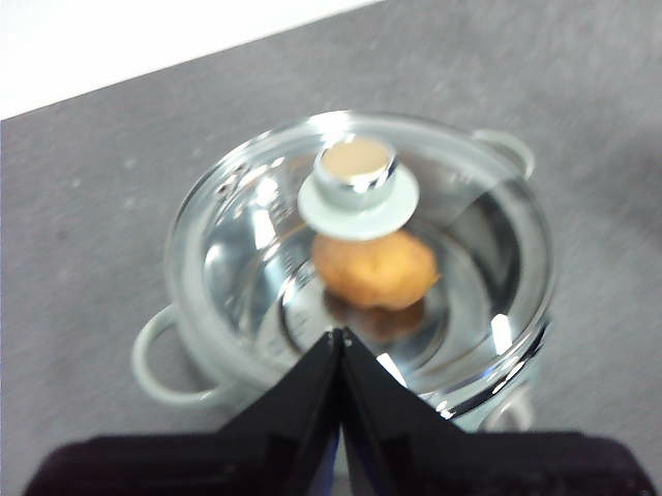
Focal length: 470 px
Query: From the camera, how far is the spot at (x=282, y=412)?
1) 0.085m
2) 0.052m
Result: 1
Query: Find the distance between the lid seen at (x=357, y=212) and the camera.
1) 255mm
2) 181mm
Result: 1
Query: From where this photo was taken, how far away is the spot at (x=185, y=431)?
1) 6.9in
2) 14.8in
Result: 2
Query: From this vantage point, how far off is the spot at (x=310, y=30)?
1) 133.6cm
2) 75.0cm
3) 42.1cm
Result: 2
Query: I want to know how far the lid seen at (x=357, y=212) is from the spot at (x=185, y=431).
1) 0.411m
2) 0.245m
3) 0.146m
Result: 2
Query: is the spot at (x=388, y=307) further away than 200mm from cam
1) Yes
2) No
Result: 1
